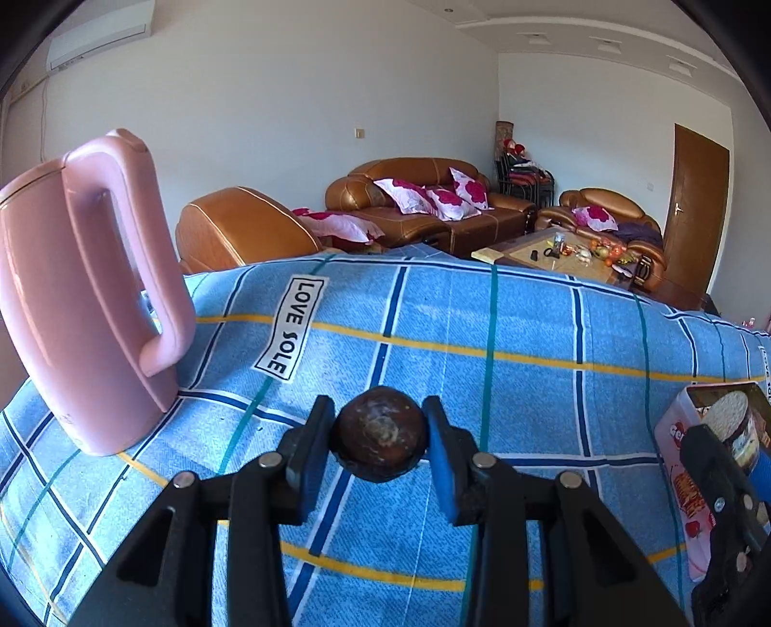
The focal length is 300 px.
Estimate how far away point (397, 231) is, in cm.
170.4
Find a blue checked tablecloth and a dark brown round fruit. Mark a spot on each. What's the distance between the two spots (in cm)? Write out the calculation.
Blue checked tablecloth: at (434, 314), depth ≈ 22.4 cm
Dark brown round fruit: at (381, 438), depth ≈ 9.9 cm
Difference in the image plane ≈ 6.5 cm
Depth difference = 22.4 - 9.9 = 12.5 cm
Distance = sqrt(difference in the image plane^2 + depth difference^2) = sqrt(6.5^2 + 12.5^2) = 14.1 cm
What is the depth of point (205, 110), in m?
1.285
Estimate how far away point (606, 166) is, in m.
2.411
